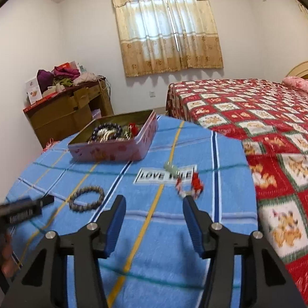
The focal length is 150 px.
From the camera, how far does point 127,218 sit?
169mm

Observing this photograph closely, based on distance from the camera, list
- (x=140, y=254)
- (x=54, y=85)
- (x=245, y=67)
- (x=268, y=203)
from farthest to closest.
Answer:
(x=245, y=67)
(x=54, y=85)
(x=268, y=203)
(x=140, y=254)

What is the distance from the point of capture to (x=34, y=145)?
1.110 meters

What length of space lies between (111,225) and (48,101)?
1381mm

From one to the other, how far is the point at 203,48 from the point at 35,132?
239.6 centimetres

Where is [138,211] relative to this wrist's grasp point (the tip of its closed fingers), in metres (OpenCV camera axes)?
(-0.019, 0.030, 0.048)

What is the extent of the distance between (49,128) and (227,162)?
1476 millimetres

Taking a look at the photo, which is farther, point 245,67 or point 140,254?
point 245,67

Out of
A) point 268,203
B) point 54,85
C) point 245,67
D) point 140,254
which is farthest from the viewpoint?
point 245,67

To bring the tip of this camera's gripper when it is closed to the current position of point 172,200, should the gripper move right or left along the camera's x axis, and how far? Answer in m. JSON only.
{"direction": "right", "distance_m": 0.025}

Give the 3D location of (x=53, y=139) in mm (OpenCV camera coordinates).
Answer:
(-990, -158, 1191)

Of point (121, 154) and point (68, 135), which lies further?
point (68, 135)

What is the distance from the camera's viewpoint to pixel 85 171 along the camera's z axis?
0.917 ft

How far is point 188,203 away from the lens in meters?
0.102

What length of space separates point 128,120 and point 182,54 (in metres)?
1.935

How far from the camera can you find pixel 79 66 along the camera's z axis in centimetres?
162.7

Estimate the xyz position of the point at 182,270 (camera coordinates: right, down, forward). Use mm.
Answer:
(26, 103, 97)

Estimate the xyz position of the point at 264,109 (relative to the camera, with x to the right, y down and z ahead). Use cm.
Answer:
(40.6, -16.8, 40.0)

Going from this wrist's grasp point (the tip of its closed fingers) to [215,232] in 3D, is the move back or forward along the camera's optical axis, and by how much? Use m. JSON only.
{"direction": "back", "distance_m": 0.060}

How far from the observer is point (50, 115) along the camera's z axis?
1056 mm

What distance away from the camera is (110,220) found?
0.265ft

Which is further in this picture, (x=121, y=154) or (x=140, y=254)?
(x=121, y=154)

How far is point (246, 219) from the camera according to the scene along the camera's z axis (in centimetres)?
12.1

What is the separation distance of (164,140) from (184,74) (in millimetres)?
2070

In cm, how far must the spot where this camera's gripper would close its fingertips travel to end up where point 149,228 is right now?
4.5

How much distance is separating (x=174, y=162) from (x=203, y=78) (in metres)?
2.226

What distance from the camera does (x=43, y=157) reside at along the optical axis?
1.233 ft
